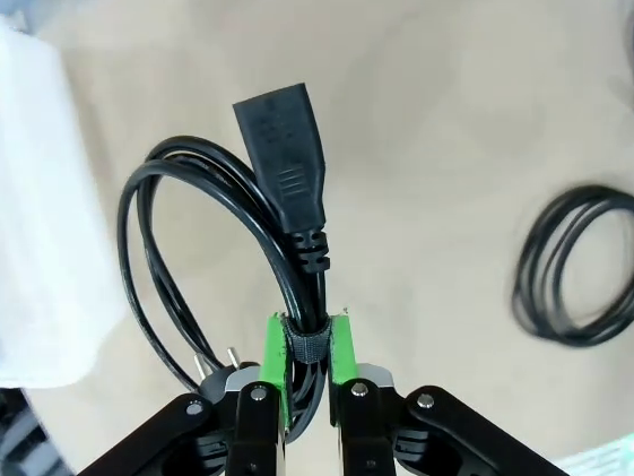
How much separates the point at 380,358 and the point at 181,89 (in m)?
0.300

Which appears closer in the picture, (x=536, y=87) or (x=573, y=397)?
(x=536, y=87)

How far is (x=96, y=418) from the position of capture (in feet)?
1.461

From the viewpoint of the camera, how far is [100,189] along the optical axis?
1.174 feet

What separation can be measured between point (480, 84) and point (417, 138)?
0.228ft

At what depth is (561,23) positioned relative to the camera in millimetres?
266

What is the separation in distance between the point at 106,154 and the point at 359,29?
0.255 metres

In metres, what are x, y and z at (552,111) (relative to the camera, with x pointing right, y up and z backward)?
(0.194, 0.104, -0.288)

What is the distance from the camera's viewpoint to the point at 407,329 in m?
0.354

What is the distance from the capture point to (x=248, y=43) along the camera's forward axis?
30.8 centimetres

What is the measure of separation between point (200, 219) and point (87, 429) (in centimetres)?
36.2

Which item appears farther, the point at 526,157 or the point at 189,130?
the point at 189,130

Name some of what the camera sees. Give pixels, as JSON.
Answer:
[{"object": "black coiled cable", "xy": [291, 185]}]

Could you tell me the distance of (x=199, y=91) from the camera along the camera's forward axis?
323 millimetres

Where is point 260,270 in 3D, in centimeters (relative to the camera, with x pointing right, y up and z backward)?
(-5.0, -2.9, -35.7)

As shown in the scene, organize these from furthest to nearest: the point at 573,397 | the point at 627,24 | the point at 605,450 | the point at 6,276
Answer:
the point at 605,450
the point at 6,276
the point at 573,397
the point at 627,24

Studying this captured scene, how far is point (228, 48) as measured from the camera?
12.22 inches

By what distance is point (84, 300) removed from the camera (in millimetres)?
294
